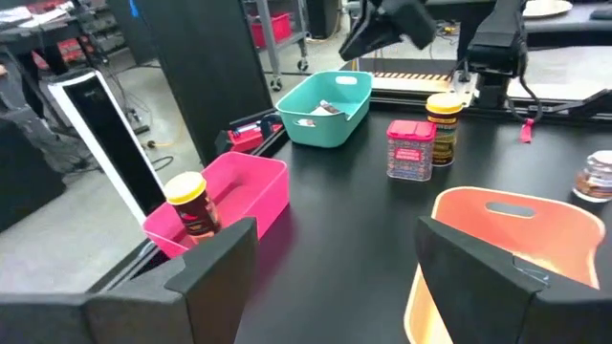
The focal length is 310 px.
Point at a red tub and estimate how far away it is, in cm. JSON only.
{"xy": [411, 148], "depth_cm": 45.7}
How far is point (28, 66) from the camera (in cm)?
257.0
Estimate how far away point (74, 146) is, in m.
2.73
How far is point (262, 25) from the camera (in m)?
2.91
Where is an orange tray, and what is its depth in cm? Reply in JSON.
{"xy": [522, 238], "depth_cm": 34.1}
